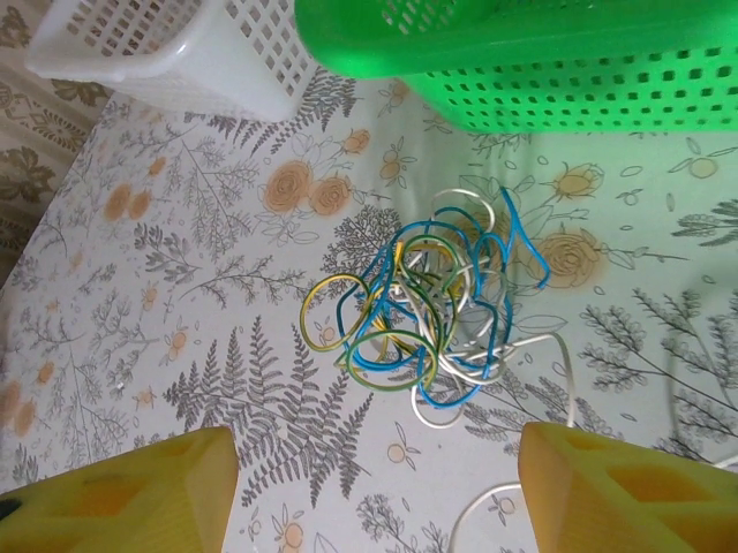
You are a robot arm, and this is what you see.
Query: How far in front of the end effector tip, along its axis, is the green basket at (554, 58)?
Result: 7.1 cm.
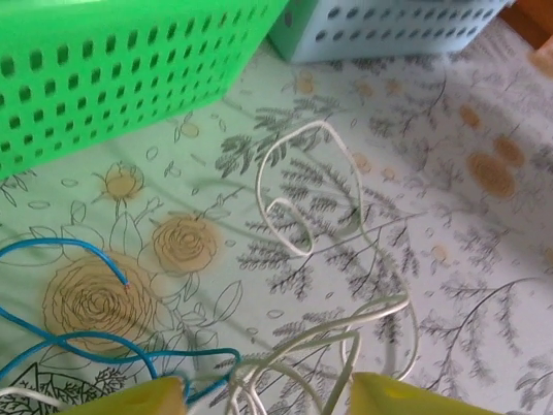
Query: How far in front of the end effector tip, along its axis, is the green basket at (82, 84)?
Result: 6.6 cm.
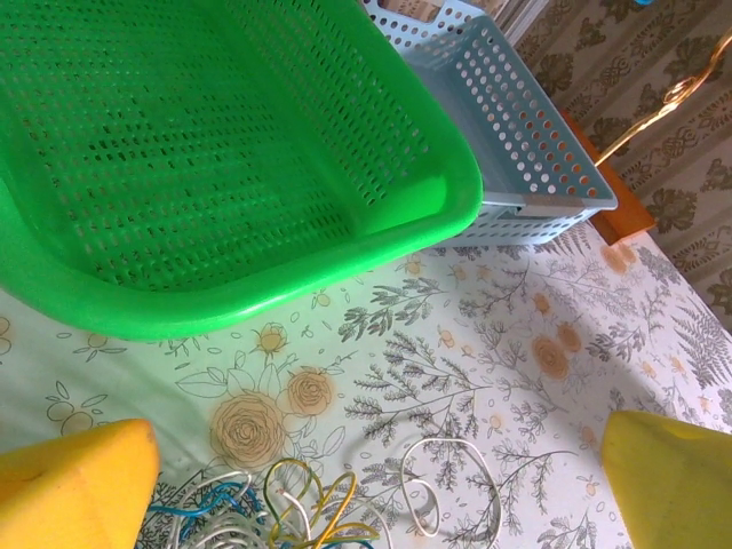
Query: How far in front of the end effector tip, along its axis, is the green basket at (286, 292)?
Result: 8.3 cm.
